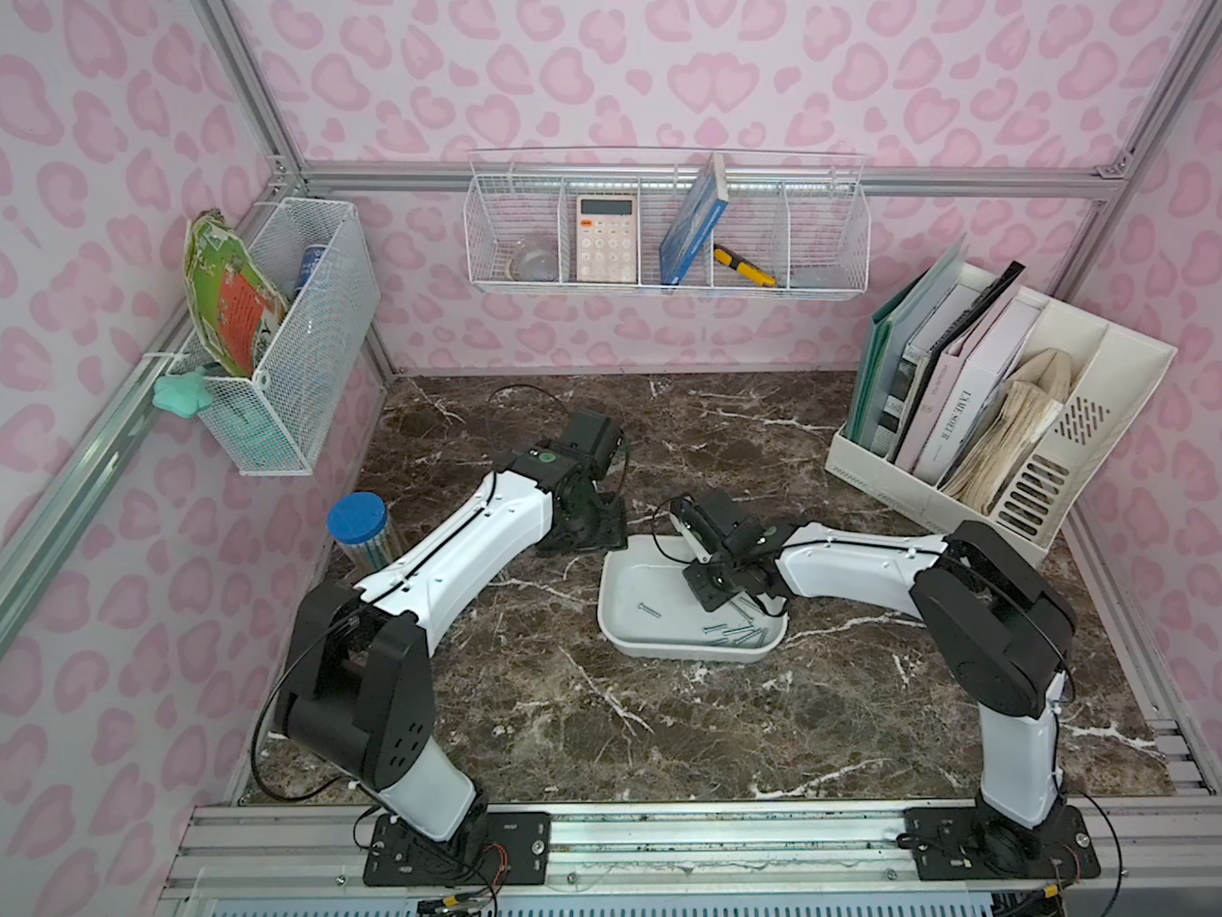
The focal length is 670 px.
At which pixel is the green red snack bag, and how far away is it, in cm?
(232, 299), 76.8 cm
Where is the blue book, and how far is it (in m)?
(709, 197), 0.883 m
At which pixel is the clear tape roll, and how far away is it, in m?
(528, 265), 0.956 m
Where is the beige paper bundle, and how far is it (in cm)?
(1032, 402), 88.2 cm
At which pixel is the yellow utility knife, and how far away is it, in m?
(723, 256), 1.005 m
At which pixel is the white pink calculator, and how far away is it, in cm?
(606, 225), 97.1 cm
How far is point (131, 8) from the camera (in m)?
0.700
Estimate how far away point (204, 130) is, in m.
0.802
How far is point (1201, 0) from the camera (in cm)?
80.9
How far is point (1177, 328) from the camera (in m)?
0.908
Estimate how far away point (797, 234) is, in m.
1.030
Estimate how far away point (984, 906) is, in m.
0.714
